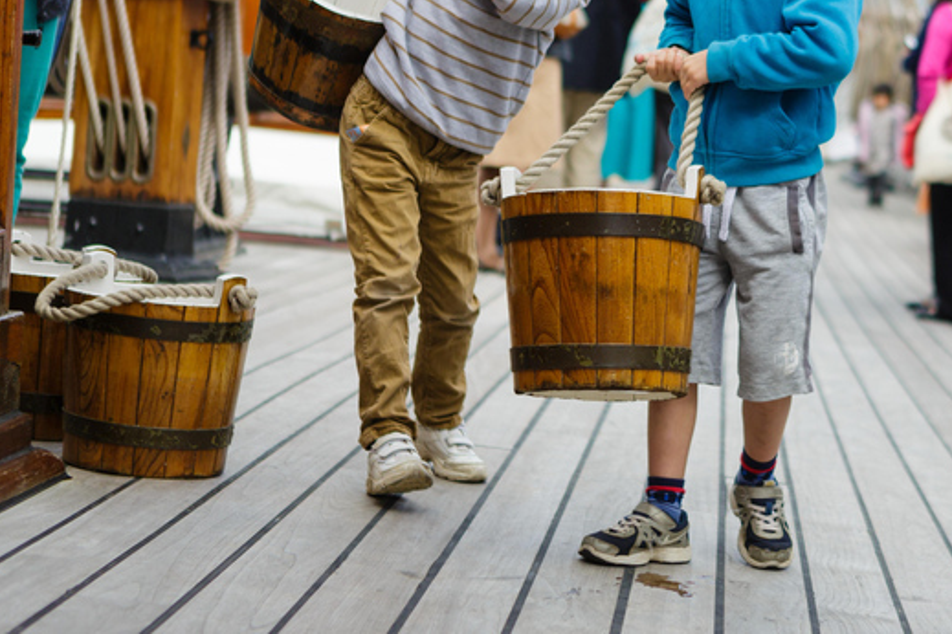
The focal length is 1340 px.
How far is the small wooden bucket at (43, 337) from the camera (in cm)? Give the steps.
Edges: (42, 260), (33, 439)
Real size ≈ 35.9 cm
Size in pixels = √((42 − 33)² + (439 − 260)²) = 179 px
Distance = focal length × real size ÷ size in pixels = 1340 × 35.9 ÷ 179 = 268.7 cm
